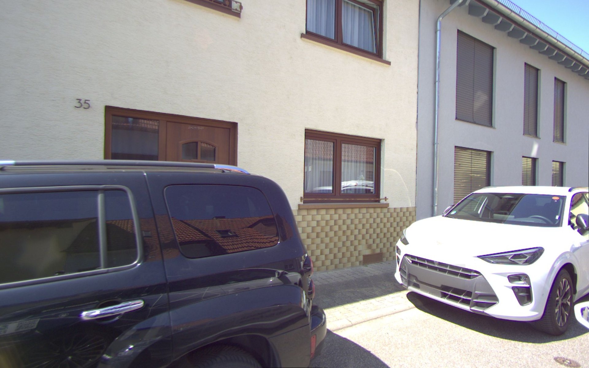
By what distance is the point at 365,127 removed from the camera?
6.06 m

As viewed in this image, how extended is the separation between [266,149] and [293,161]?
557 mm

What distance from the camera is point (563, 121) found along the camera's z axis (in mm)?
11342

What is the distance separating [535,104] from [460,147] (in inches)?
178

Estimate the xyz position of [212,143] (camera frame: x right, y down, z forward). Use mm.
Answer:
(-1300, -635, 4647)

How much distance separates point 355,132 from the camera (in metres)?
5.96

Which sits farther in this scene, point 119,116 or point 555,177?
point 555,177

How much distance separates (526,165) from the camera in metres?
10.1

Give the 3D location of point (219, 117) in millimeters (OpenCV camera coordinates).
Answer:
(-1182, -1000, 4603)

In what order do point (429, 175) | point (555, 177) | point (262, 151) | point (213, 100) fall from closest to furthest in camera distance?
point (213, 100)
point (262, 151)
point (429, 175)
point (555, 177)

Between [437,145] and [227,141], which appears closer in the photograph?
[227,141]

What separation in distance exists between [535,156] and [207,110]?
10992 mm

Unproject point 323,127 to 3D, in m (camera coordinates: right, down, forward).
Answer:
(0.49, -1.04, 5.55)

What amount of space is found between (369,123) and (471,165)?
3935 millimetres

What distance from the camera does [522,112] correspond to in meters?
9.93

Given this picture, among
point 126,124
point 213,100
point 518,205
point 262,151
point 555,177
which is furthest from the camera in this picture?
point 555,177

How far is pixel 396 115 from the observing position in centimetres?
653

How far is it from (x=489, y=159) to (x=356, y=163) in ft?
15.4

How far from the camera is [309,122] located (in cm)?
536

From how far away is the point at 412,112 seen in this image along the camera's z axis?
22.3ft

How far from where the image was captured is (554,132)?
36.4 ft

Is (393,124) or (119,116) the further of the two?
(393,124)

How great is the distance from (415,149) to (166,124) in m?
5.26
